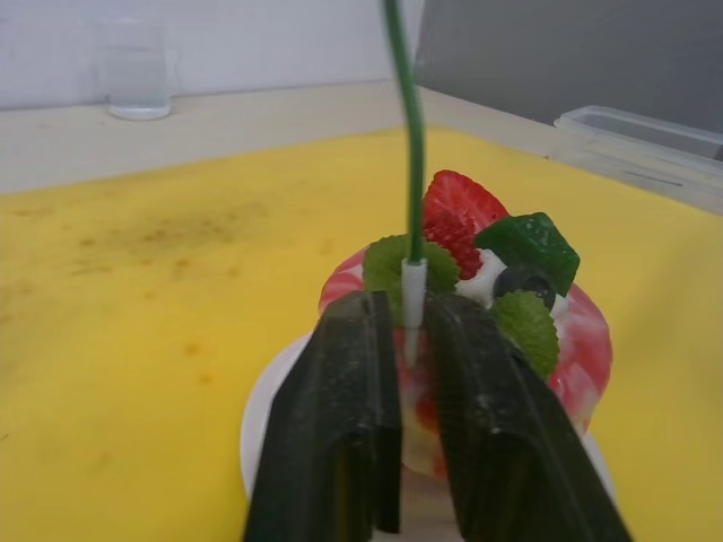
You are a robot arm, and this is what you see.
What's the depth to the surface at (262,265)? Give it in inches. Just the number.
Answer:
10
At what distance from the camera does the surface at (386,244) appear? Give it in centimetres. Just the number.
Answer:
12
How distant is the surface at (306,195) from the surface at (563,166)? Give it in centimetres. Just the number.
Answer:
30
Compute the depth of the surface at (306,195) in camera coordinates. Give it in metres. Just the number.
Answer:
0.33
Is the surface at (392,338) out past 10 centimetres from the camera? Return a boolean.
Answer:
False
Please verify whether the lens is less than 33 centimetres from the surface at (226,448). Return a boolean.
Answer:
True
